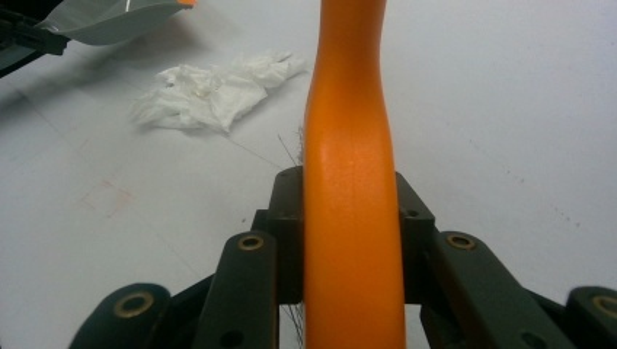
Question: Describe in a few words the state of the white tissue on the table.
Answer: Crumpled up

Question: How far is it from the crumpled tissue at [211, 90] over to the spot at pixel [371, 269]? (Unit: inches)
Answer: 10.1

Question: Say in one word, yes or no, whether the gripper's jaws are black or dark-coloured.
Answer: Yes

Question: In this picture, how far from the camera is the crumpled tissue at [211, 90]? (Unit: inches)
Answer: 11.2

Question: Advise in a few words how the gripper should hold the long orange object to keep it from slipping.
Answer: Grip it firmly from both sides.

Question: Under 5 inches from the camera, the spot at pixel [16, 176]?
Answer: No

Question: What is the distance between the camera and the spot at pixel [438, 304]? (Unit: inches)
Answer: 2.7

